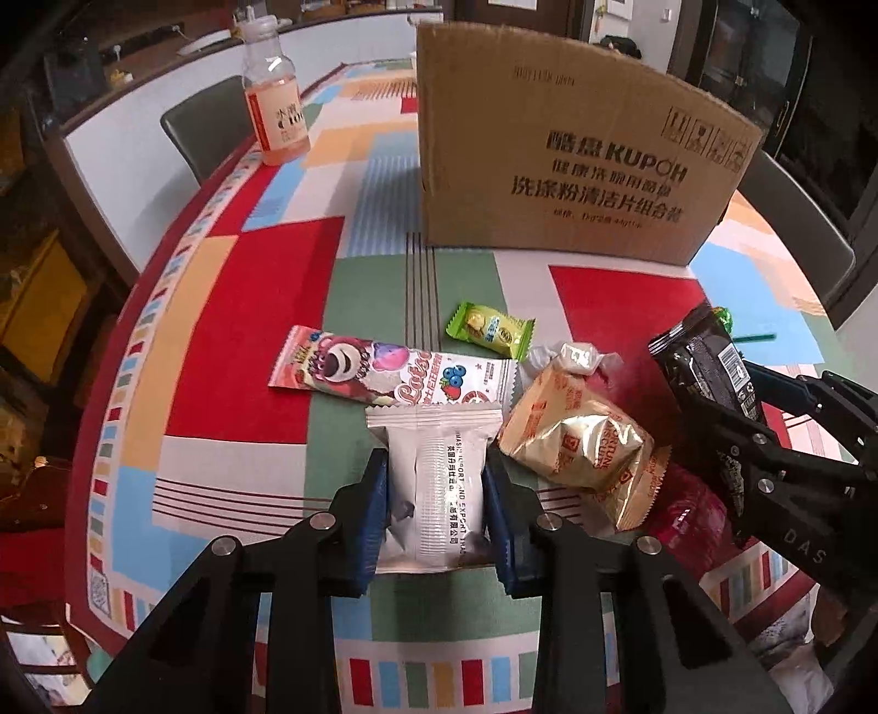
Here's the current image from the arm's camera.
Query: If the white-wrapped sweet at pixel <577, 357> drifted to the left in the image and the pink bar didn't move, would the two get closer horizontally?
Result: yes
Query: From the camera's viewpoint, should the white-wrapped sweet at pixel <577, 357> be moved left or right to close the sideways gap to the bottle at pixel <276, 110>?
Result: left
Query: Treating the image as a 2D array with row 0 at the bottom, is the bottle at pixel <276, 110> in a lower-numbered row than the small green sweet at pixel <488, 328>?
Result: no
